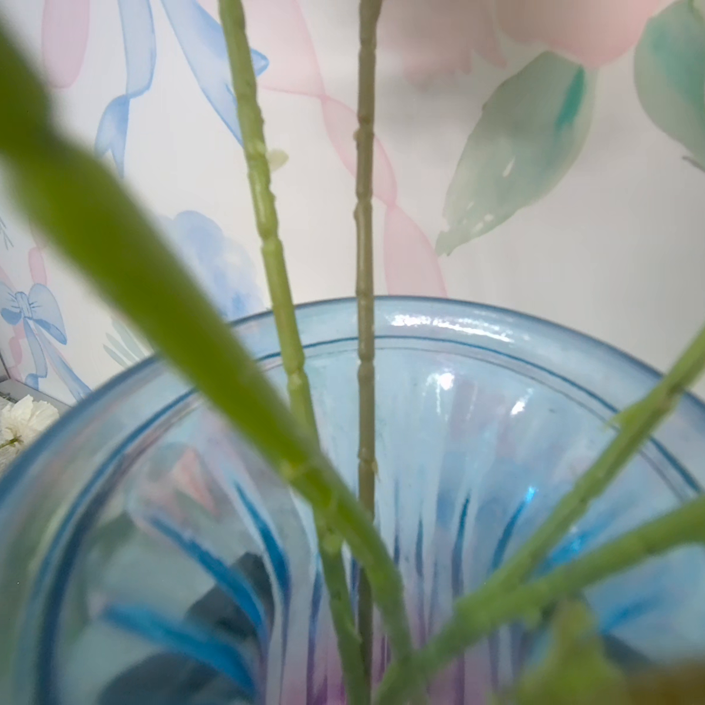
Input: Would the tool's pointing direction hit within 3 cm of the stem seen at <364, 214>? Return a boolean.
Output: false
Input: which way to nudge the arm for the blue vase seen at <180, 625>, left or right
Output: That's left.
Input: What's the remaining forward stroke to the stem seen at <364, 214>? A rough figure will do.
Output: Close to 0.17 m.
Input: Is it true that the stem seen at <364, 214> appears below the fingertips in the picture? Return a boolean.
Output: False.
